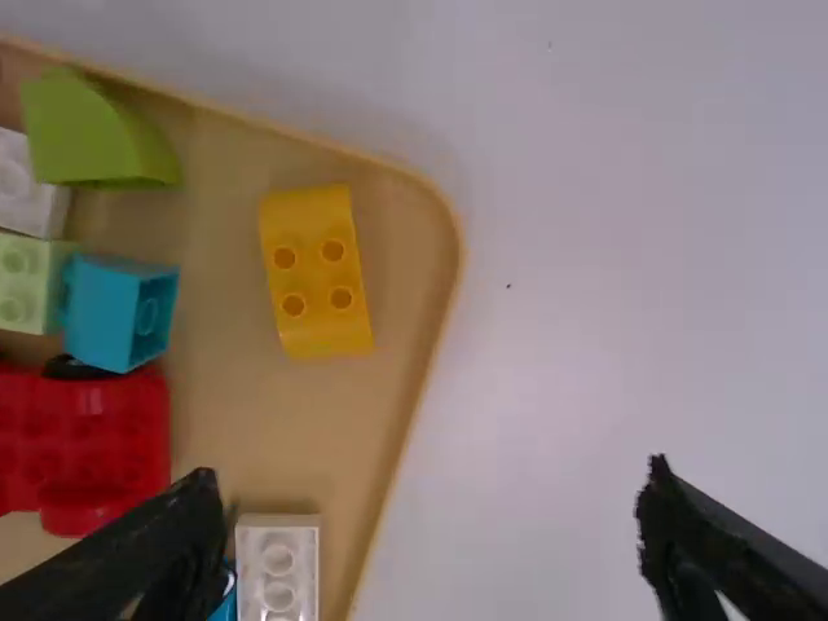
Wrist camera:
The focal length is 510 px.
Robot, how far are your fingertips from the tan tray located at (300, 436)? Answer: 11.9 cm
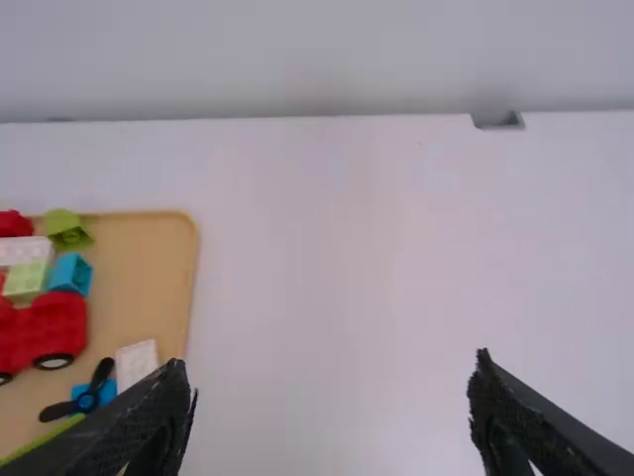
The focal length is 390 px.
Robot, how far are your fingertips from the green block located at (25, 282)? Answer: 36.8 cm
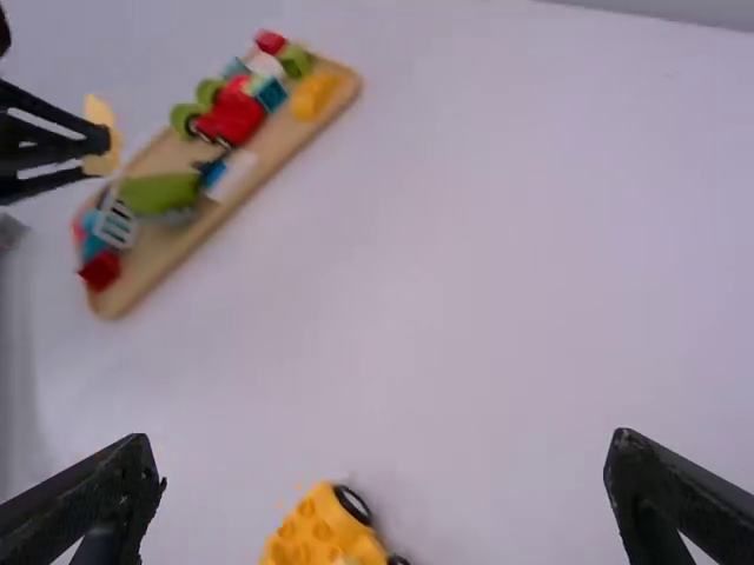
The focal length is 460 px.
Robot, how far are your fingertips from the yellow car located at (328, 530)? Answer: 17.3 cm
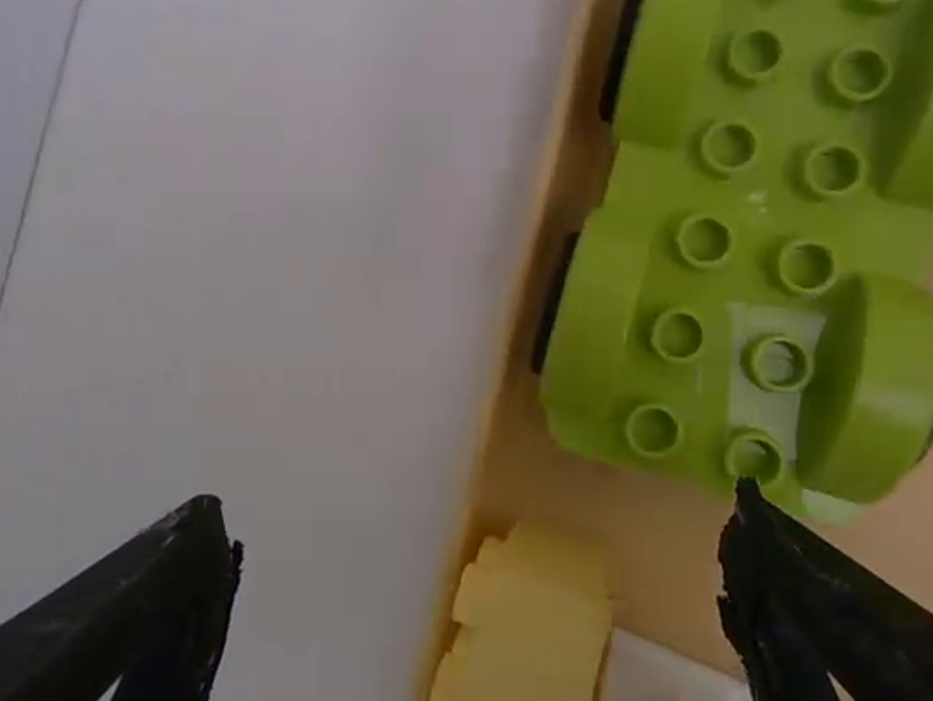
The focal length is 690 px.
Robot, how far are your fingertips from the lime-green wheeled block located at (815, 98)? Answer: 9.1 cm
